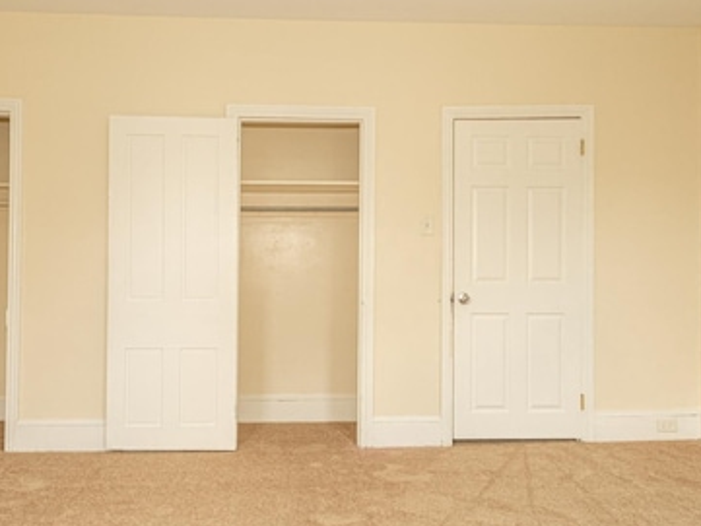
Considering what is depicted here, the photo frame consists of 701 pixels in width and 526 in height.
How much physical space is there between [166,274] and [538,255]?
2483 mm

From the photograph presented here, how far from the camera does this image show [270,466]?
3.85 m

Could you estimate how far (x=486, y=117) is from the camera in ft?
14.5

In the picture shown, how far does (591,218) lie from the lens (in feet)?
14.7

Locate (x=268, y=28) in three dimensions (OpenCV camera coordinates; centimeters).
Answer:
(-55, -156, 423)

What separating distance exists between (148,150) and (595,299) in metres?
3.12

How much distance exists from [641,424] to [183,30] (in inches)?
159

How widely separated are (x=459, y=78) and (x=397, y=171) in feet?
2.50

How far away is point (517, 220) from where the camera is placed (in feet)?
14.6

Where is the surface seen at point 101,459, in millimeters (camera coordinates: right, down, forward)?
(-1532, 1206, 3891)

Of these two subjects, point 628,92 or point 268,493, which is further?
point 628,92

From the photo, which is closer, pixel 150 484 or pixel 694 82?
pixel 150 484

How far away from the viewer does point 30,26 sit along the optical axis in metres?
4.03

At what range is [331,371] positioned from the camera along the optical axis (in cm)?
509

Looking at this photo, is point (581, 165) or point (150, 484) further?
point (581, 165)

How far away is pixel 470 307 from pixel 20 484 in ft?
9.62

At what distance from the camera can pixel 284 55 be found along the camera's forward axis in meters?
4.25

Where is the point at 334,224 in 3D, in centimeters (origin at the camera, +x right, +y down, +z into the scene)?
(-13, -31, 511)

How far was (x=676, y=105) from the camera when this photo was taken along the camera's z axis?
4.55 m

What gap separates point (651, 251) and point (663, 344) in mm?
637

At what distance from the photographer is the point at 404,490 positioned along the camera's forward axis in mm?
3504
